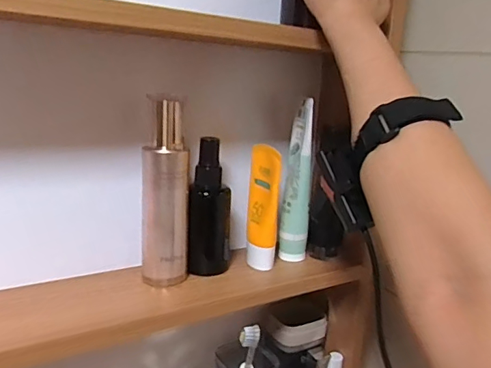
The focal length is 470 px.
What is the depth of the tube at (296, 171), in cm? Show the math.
Endpoints: (304, 100), (291, 263)
Real span ≈ 17.7 cm
Apparent span = √((304 - 291)² + (263 - 100)²) = 164 px
Distance from the camera = focal length · real span / apparent span = 470 · 17.7 / 164 = 50.7 cm
